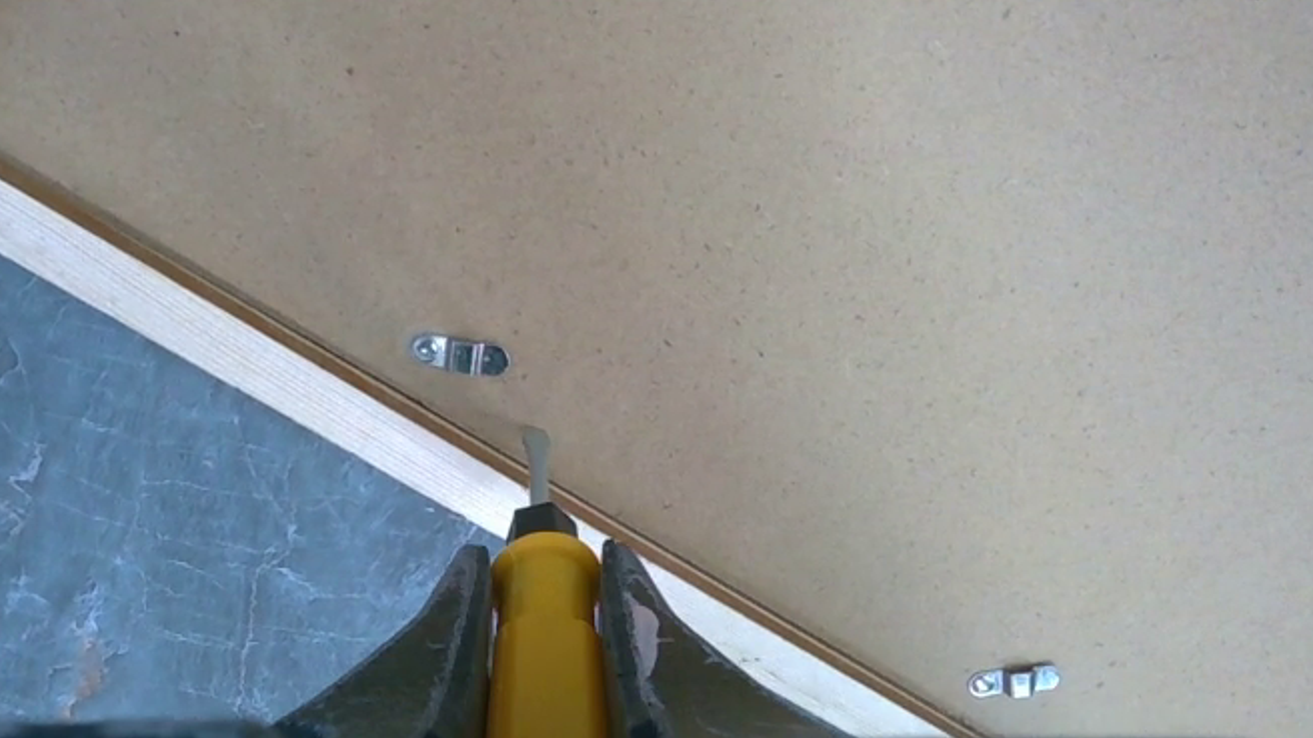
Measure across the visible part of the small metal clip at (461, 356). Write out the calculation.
Physical size ≈ 2.3 cm
Edge pixels: (409, 348), (509, 364)
Size in the image = √((509 - 409)² + (364 - 348)²) = 101 px
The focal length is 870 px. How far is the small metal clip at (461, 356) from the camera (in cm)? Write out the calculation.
Depth = focal length × physical size / size in the image = 870 × 2.3 / 101 = 19.8 cm
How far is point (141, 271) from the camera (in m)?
0.184
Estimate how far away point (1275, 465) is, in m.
0.207
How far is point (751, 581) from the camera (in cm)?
22.3
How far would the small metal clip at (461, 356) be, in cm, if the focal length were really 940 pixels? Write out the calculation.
Depth = focal length × physical size / size in the image = 940 × 2.3 / 101 = 21.4 cm
